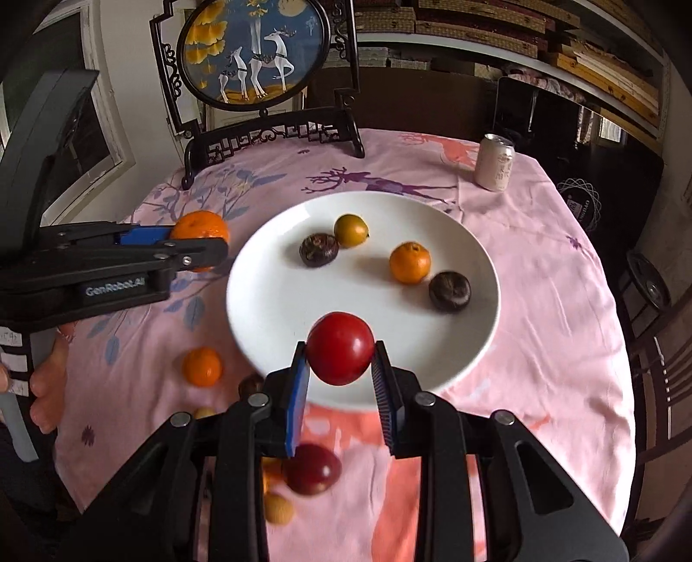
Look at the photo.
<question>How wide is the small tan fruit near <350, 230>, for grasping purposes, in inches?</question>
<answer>1.4 inches.</answer>
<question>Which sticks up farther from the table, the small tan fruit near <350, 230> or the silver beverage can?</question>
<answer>The silver beverage can.</answer>
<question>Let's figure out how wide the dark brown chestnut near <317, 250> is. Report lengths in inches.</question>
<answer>1.6 inches.</answer>
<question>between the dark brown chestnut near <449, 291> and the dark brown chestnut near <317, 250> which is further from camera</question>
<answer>The dark brown chestnut near <317, 250>.</answer>
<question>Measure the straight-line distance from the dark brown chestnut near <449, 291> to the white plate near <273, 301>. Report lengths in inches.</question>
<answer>6.5 inches.</answer>
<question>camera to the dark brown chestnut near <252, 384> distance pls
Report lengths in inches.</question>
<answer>7.4 inches.</answer>
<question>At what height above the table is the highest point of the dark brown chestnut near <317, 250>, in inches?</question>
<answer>1.1 inches.</answer>
